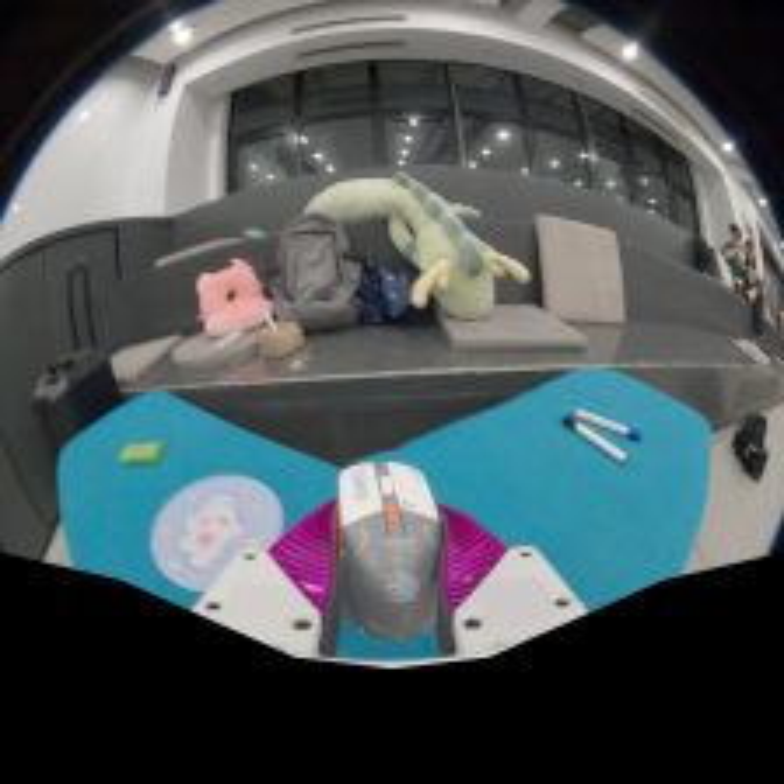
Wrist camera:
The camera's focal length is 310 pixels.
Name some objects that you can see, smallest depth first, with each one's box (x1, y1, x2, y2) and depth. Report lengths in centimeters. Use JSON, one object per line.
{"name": "whiteboard marker", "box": [564, 416, 626, 462], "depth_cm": 40.5}
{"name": "green eraser", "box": [119, 441, 164, 466], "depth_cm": 41.3}
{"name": "green dragon plush toy", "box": [304, 172, 532, 318], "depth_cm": 86.6}
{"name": "grey seat cushion", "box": [438, 304, 588, 350], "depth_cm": 91.4}
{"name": "grey backpack", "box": [270, 214, 364, 332], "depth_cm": 101.1}
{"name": "dark blue bag", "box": [354, 259, 420, 326], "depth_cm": 105.0}
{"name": "grey seat cushion", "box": [536, 217, 626, 322], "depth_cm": 108.1}
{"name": "pink plush pillow", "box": [196, 259, 273, 336], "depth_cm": 111.2}

